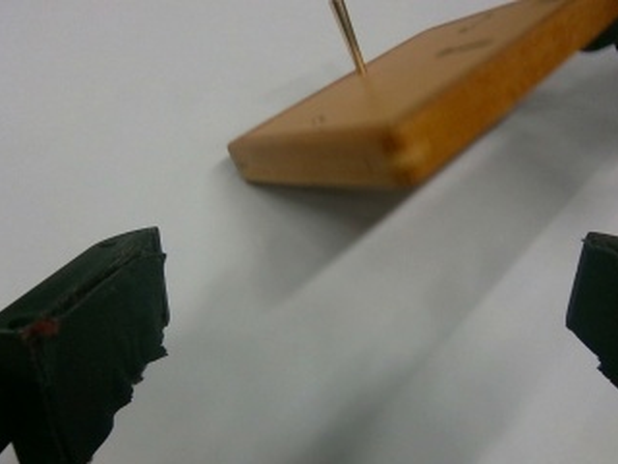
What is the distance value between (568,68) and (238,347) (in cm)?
29.3

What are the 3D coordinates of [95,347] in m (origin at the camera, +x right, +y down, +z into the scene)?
(-0.033, 0.018, 0.067)

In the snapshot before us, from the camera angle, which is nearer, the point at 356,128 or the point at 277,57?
the point at 356,128

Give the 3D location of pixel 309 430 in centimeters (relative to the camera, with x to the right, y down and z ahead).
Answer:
(0.0, 7.3, 15.5)

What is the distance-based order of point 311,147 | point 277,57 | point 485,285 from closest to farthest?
point 311,147
point 485,285
point 277,57

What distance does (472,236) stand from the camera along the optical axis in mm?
204

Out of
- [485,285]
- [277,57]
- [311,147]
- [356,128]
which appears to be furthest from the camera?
[277,57]

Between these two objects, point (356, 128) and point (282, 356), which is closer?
point (356, 128)

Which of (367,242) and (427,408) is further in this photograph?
(367,242)

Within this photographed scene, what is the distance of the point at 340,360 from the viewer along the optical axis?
0.555ft

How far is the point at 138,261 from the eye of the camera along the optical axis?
0.078 meters

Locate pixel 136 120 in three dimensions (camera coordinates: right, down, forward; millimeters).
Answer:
(-101, -65, 249)

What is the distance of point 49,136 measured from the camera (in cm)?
24.0

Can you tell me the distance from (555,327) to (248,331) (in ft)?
0.436

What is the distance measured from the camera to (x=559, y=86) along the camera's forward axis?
0.277 meters

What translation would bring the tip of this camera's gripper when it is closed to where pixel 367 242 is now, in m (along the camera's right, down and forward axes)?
(0.014, -0.002, 0.089)

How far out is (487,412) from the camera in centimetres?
15.8

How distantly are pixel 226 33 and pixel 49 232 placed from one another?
0.607 feet

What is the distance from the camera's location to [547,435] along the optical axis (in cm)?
15.3

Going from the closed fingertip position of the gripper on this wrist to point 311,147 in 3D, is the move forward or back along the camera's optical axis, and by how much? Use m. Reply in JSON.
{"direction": "forward", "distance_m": 0.042}

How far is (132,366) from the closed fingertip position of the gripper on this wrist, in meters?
0.061

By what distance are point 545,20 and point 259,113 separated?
0.155 m

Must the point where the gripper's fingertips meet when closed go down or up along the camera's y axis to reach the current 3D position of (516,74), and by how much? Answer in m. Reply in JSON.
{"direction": "up", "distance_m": 0.064}

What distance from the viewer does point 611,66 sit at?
291mm

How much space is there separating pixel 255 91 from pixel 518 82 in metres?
0.165

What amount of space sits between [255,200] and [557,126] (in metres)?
0.192

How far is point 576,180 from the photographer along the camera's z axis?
0.227m
